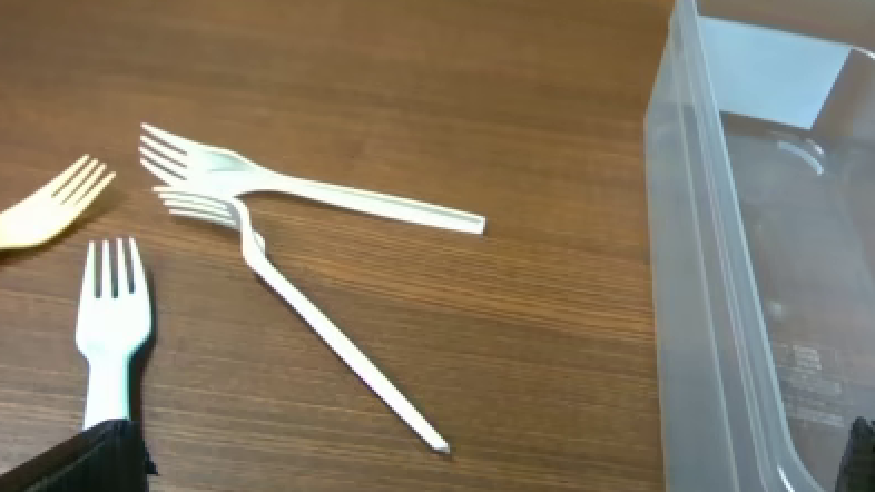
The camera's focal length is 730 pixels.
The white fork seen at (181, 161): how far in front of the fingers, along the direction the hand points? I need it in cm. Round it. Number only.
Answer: 25
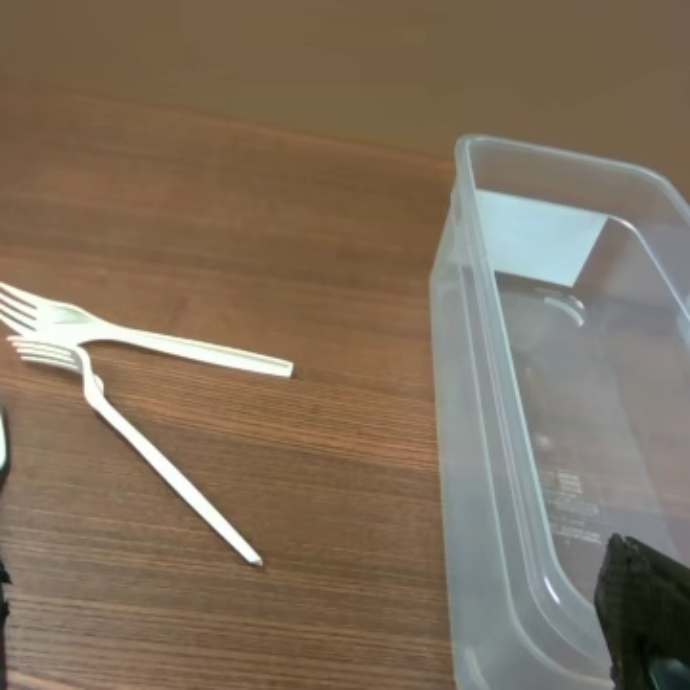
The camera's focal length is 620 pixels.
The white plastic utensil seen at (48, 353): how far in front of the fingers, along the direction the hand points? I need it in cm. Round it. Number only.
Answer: 22
